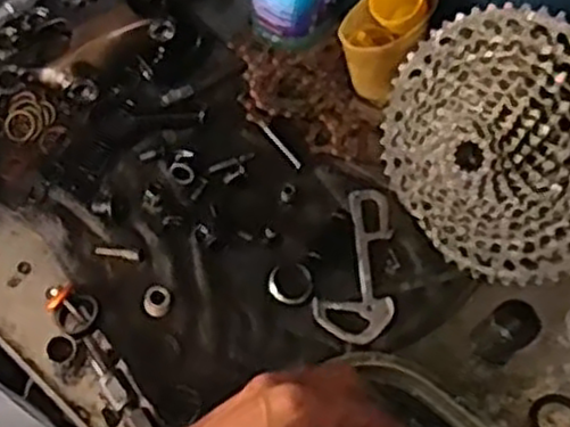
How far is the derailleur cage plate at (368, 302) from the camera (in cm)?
64.4
